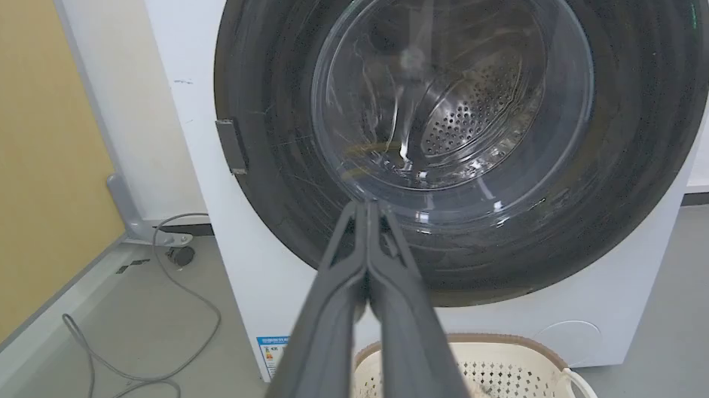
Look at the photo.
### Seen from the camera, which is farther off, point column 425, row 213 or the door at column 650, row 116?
point column 425, row 213

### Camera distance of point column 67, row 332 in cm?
87.8 cm

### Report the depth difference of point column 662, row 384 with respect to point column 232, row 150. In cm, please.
16.6 cm

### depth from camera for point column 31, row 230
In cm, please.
81.7 cm

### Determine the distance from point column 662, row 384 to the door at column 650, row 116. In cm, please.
50.0 cm

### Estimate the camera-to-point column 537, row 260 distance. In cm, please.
43.9 cm

